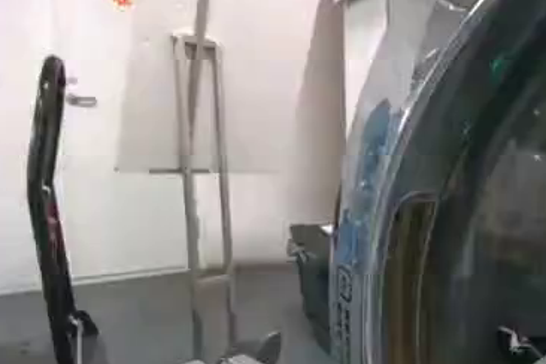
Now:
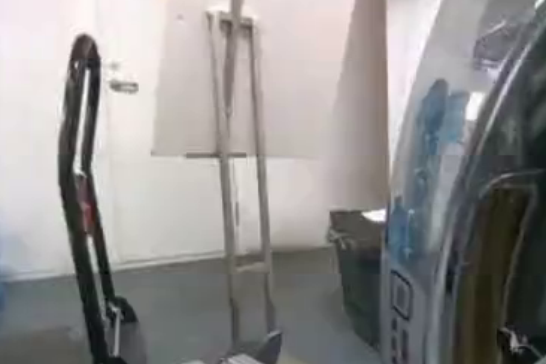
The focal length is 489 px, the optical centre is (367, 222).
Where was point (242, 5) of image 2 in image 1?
[206, 28]
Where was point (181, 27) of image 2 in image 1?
[146, 49]
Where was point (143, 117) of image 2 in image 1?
[104, 132]
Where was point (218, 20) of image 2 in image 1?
[182, 42]
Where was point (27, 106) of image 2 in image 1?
out of view
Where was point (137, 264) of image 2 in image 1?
[95, 280]
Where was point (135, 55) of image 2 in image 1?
[93, 70]
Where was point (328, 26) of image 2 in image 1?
[288, 48]
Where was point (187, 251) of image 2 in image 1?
[146, 266]
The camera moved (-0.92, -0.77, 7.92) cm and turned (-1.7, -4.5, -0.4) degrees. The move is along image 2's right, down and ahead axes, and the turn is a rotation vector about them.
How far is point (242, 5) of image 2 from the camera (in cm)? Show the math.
In image 1: (206, 28)
Lens distortion: small
With the camera's turn undone = (206, 28) rotated by (1.7, 4.5, 0.4) degrees = (247, 15)
Parallax in y = 15 - 5 = 10 px
Pixels from centre = 15 - 222 = -207 px
Depth = (focal length * move down - pixels from centre * move ahead) / parallax = (489 * (-0.77) - (-207) * 7.92) / 10 = (-376.53 - (-1639.44)) / 10 = 1262.91 / 10 = 126.3 cm
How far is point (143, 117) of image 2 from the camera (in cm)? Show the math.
In image 1: (104, 132)
Lens distortion: small
With the camera's turn undone = (104, 132) rotated by (1.7, 4.5, 0.4) degrees = (151, 119)
Parallax in x = 151 - 143 = 8 px, too small to triangulate
Depth by eye: about 284.2 cm
